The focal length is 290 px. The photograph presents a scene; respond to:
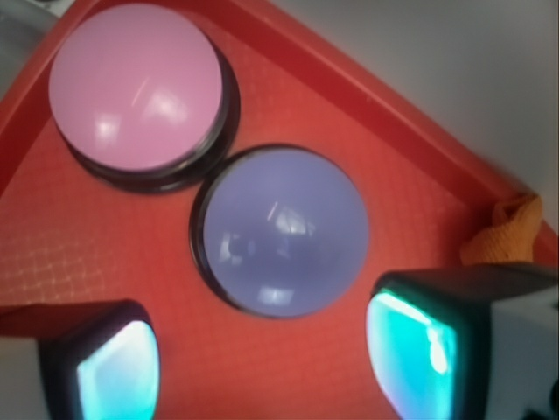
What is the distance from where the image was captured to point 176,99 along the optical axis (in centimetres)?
11.4

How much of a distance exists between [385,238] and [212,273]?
0.325 feet

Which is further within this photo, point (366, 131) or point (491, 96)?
point (366, 131)

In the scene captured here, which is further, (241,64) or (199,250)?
(241,64)

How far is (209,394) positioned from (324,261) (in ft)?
0.316

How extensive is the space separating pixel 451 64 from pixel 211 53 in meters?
0.103

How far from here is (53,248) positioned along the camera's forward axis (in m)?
0.139

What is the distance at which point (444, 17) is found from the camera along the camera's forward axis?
0.336ft

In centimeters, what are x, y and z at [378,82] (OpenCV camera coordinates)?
(5.8, -6.8, 14.5)

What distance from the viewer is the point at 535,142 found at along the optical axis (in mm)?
123

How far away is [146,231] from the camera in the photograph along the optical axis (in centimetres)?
14.4

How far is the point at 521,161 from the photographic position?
0.136m

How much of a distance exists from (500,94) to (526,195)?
7.1cm

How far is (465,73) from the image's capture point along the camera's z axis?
0.385ft

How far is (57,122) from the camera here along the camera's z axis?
10.7 cm

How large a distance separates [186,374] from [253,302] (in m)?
0.066

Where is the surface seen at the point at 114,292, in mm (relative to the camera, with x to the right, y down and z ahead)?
(-76, 40, 142)

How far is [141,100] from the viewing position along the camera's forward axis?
0.365 feet

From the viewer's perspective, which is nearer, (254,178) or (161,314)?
(254,178)

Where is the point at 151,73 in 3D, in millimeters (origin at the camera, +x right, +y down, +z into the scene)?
(-45, -56, 112)

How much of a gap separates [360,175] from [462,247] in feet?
0.226
